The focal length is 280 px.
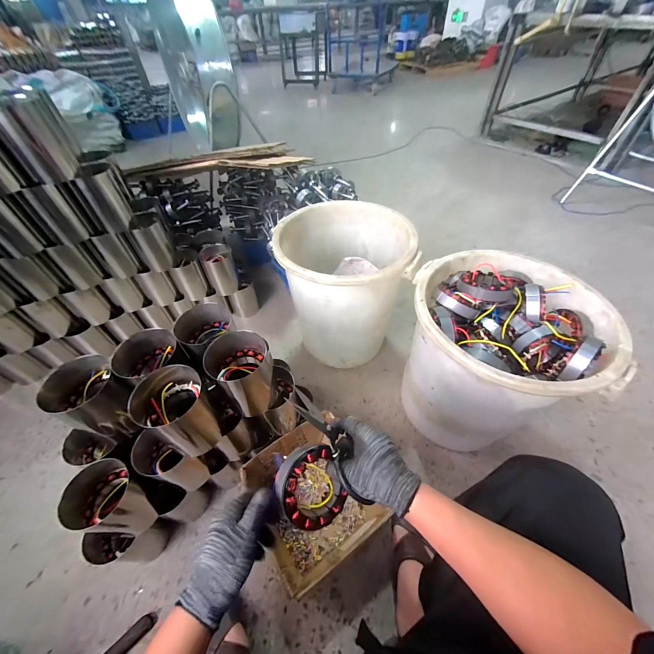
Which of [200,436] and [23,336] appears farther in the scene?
[23,336]

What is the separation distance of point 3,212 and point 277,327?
84.6 cm

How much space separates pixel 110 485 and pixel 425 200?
2.186 m

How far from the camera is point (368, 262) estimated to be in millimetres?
1057

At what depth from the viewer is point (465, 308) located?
66.3 cm

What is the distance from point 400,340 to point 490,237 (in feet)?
3.260

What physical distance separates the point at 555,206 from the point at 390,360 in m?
1.585

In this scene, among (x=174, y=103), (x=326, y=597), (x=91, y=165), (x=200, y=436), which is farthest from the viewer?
(x=174, y=103)

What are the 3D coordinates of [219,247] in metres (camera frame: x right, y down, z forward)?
(-0.413, -0.304, 1.089)

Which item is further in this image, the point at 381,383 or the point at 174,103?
the point at 174,103

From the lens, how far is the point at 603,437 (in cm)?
89.1

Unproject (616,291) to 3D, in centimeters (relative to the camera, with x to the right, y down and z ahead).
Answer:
(141.0, -17.2, 138.2)

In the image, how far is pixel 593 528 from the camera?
1.205ft

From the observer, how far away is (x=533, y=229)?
1.530 metres

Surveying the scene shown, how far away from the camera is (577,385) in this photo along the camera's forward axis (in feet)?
1.619

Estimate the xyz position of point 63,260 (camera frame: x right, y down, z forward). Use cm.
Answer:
(-81.3, -20.7, 87.6)

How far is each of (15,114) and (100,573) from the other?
110.4 cm

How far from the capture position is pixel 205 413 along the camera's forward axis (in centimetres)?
59.9

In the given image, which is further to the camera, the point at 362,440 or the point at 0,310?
the point at 0,310

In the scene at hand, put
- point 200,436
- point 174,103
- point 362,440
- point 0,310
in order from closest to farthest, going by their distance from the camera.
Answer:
point 362,440
point 200,436
point 0,310
point 174,103

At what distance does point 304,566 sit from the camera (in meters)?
0.700

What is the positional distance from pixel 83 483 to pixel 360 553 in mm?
642

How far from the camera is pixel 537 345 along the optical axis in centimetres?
59.2
